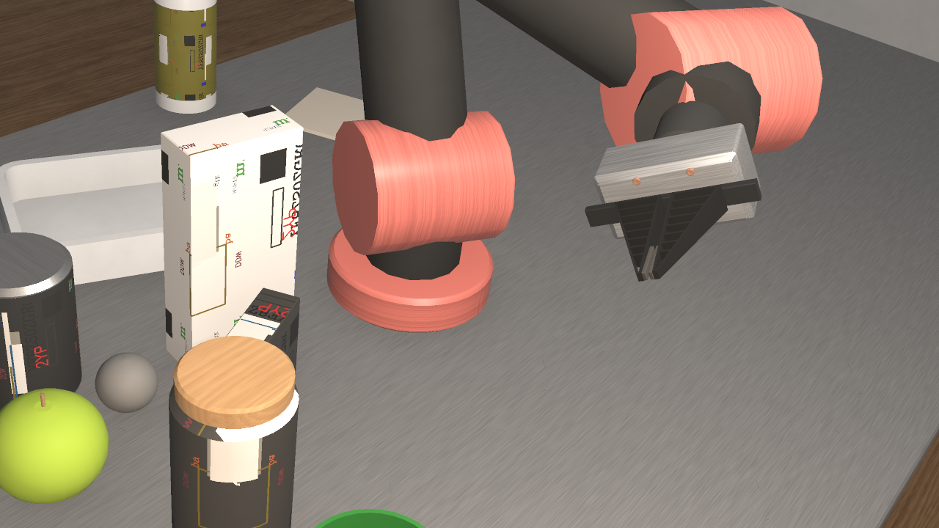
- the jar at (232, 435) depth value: 0.604 m.
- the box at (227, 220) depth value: 0.766 m.
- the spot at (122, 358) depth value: 0.766 m.
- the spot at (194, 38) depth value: 1.116 m.
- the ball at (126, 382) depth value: 0.757 m.
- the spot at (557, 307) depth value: 0.960 m.
